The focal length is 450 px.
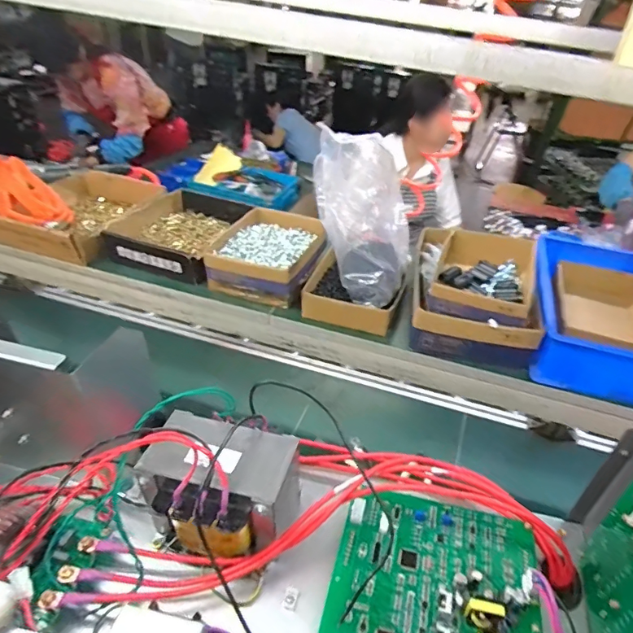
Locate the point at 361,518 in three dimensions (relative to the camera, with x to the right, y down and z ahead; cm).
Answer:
(4.3, 18.4, 40.1)

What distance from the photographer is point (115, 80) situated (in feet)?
6.84

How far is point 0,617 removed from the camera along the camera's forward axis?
0.23 m

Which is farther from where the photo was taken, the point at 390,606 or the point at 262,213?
the point at 262,213

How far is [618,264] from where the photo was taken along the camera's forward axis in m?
0.72

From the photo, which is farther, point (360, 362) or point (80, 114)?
point (80, 114)

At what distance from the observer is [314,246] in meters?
0.71

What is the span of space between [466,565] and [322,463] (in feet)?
0.56

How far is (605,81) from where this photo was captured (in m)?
0.33

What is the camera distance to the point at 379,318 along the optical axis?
0.64 metres

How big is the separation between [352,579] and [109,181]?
0.89 m

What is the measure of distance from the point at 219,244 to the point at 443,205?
143.0 centimetres

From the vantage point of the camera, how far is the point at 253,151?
2.35 meters

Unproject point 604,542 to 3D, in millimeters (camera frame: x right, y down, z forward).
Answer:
(248, 194, 353)

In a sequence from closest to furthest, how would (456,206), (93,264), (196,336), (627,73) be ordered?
(627,73), (93,264), (196,336), (456,206)

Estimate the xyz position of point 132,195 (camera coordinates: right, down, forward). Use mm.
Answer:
(-366, -244, 990)

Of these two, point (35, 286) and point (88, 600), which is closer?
point (88, 600)

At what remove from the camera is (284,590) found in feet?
1.24

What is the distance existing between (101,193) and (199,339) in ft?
1.73

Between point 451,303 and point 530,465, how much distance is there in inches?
25.67

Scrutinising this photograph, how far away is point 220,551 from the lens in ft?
1.23

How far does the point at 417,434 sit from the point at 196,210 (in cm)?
75.9

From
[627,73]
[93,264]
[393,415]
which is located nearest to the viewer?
[627,73]
